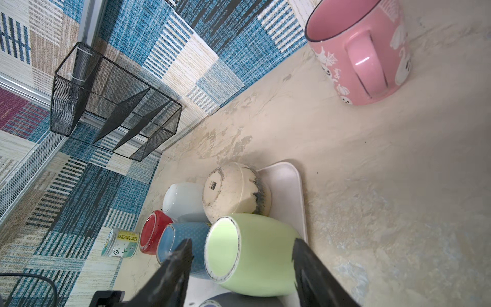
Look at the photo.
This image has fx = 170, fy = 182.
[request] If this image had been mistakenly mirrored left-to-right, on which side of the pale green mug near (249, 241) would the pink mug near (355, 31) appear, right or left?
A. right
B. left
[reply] B
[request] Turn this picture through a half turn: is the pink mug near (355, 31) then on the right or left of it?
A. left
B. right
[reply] A
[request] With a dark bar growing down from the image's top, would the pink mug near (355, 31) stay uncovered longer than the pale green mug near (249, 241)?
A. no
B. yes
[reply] A
